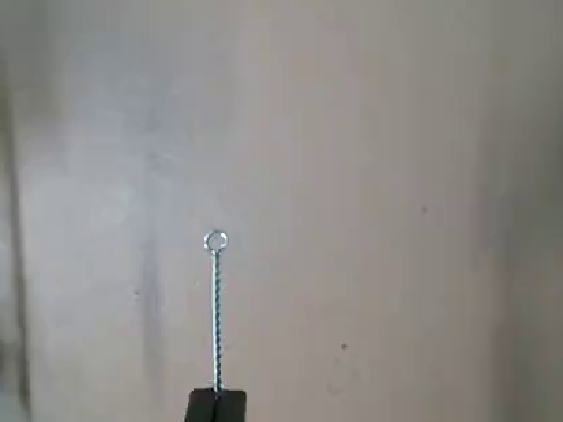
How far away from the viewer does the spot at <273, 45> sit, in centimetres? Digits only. 22.4
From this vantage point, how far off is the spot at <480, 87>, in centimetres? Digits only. 20.6
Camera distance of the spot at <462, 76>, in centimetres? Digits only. 20.7
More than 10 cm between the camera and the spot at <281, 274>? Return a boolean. true
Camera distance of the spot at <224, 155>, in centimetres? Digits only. 24.7
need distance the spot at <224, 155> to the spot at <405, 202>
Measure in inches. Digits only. 3.3
